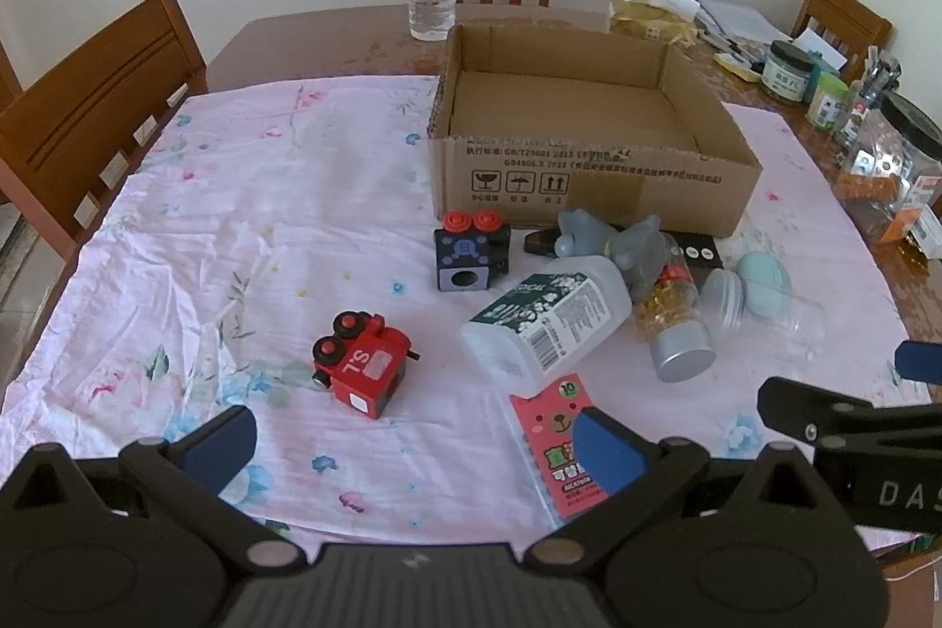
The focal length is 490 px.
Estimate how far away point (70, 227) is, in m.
0.426
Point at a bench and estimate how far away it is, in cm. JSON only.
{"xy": [317, 34], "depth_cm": 62.4}
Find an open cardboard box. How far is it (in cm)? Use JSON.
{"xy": [591, 184], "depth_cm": 31.4}
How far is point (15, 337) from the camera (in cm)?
125.8
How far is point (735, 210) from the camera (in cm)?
30.8
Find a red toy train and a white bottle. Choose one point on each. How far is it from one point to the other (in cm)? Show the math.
Red toy train: at (364, 365), depth ≈ 25.8 cm
White bottle: at (548, 318), depth ≈ 23.2 cm
Gap across the image ≈ 9.6 cm
Depth gap = 25.8 − 23.2 = 2.6 cm
Straight-line distance = √(gap across the image² + depth gap²) = √(9.6² + 2.6²) = 9.9 cm
